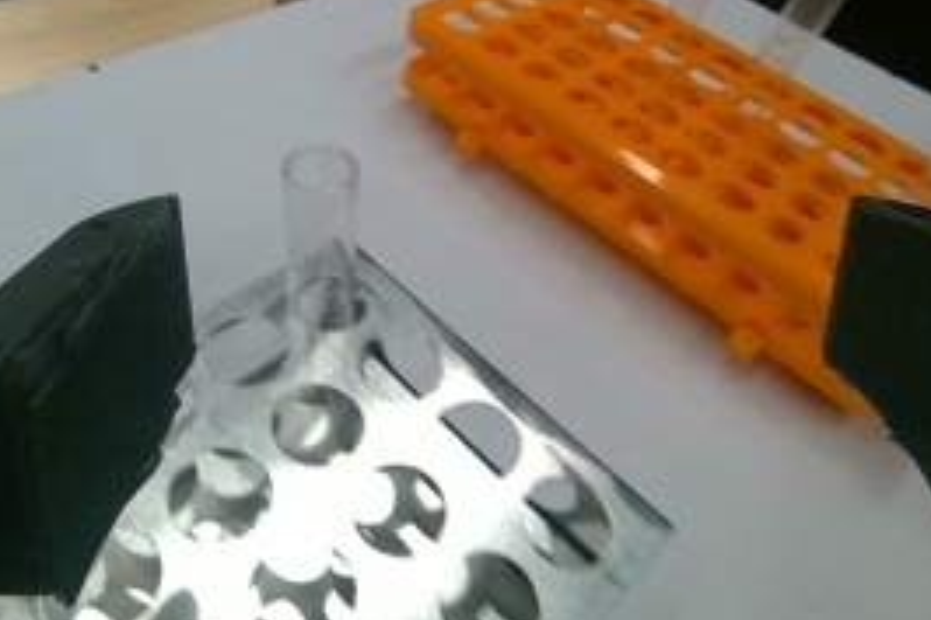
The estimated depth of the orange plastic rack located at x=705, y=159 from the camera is 29 centimeters.
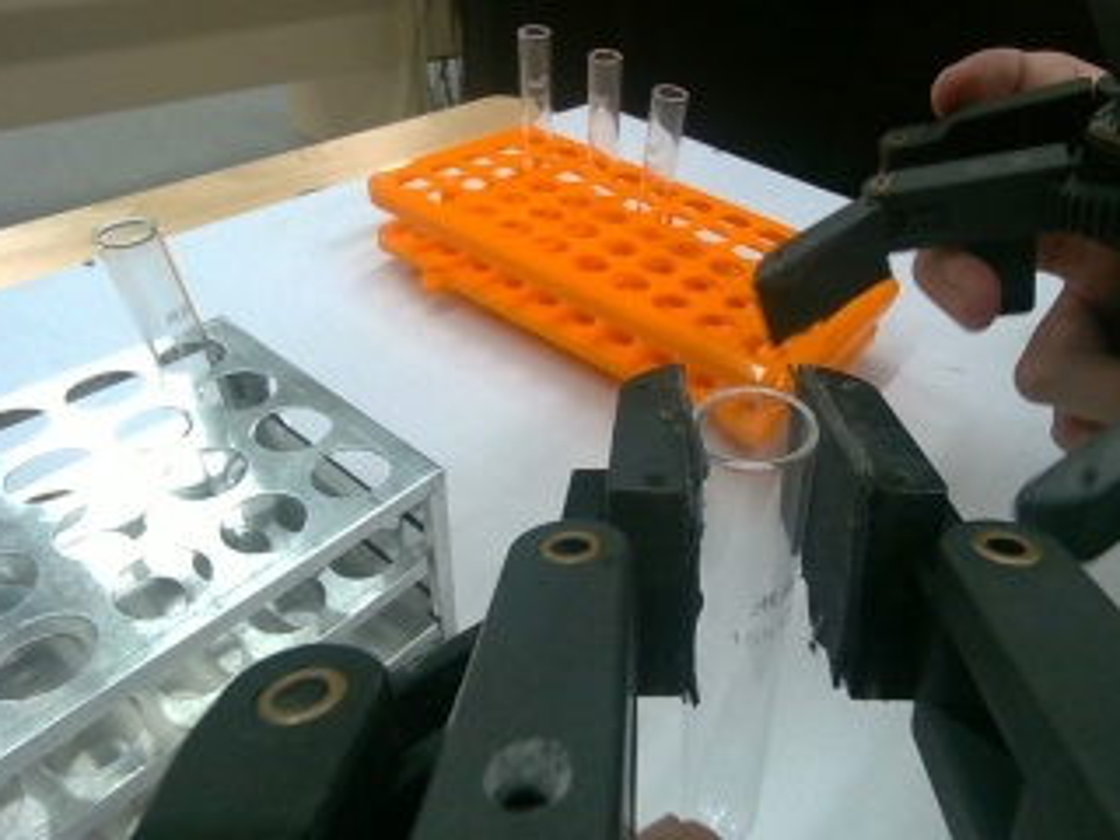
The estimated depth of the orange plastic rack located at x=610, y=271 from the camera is 33 centimeters.
